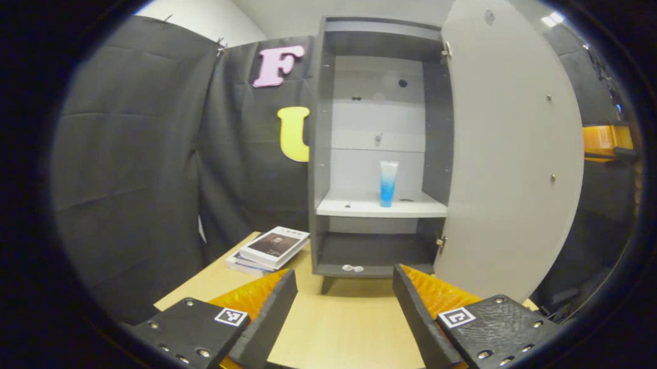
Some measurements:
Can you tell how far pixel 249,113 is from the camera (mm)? 1029 millimetres
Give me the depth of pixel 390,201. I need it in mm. 550 millimetres
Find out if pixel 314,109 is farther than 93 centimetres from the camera no
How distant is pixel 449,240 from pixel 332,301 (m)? 0.437 metres
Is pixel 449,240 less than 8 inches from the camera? no
